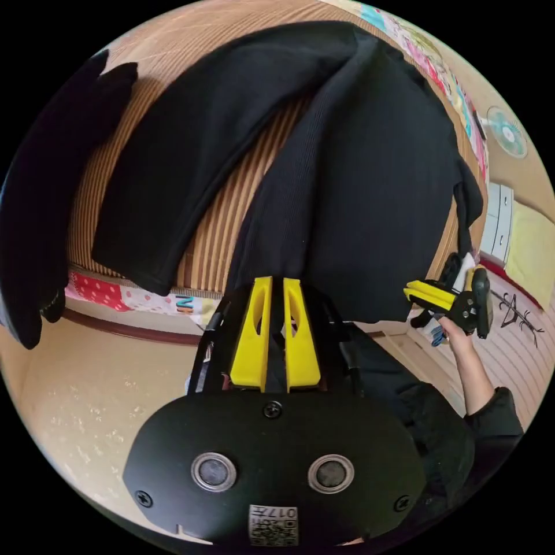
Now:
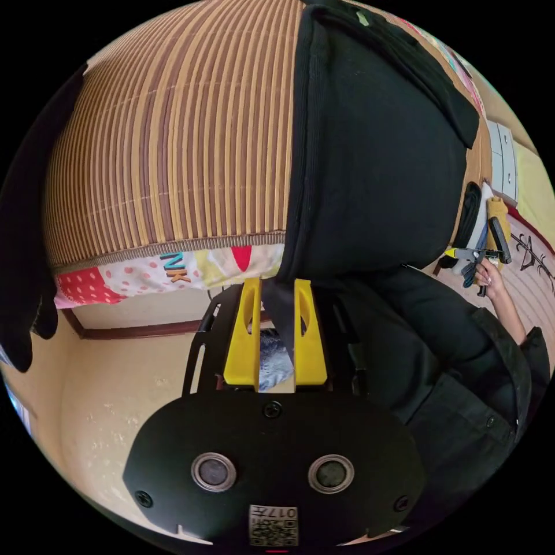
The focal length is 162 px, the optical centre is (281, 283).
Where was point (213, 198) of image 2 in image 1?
[224, 267]
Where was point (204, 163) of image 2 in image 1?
[223, 242]
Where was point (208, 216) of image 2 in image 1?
[218, 278]
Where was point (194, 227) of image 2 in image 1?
[206, 282]
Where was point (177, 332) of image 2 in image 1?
[157, 341]
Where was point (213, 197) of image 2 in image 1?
[224, 266]
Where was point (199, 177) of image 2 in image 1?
[217, 251]
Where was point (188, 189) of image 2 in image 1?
[207, 257]
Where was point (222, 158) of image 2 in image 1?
[236, 241]
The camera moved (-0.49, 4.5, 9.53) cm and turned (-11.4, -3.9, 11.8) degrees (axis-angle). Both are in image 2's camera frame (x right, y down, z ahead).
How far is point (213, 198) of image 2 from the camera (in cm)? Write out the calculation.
Match in image 1: (224, 267)
Lens distortion: too large to triangulate
Depth ≈ 18.3 cm
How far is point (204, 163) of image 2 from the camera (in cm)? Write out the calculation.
Match in image 1: (223, 242)
Lens distortion: too large to triangulate
Depth ≈ 15.1 cm
